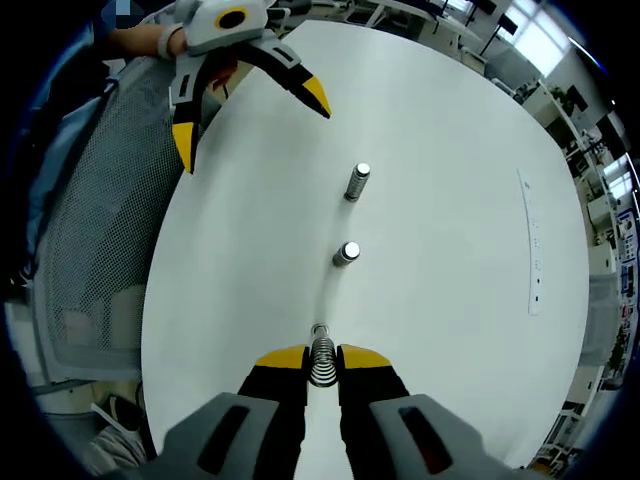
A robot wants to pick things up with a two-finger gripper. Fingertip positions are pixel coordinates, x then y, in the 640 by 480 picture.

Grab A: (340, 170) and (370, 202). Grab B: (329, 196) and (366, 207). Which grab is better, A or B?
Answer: A

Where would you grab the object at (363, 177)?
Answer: [[339, 177], [372, 193]]

